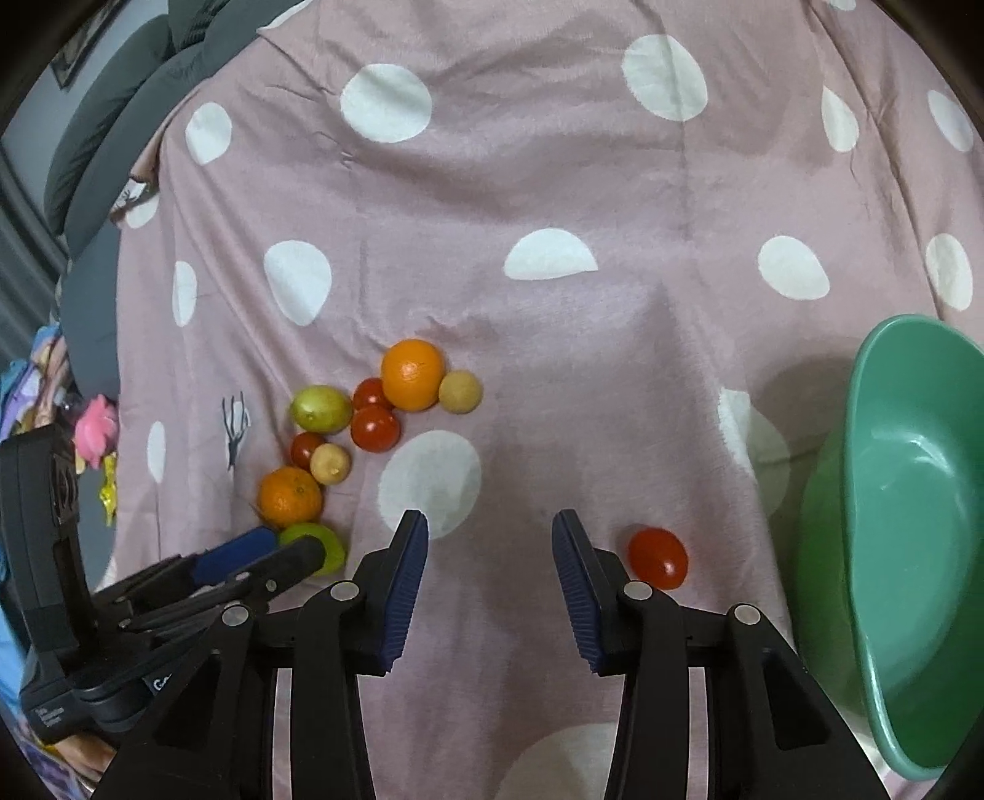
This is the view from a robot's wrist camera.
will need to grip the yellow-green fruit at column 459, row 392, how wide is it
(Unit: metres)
0.026 metres or so.
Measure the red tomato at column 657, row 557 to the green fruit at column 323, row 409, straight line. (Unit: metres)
Close to 0.217 metres.
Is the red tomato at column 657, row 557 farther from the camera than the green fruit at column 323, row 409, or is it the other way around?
That would be the green fruit.
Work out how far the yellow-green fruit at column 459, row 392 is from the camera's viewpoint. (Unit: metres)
The camera is 0.222 metres from the yellow-green fruit at column 459, row 392.
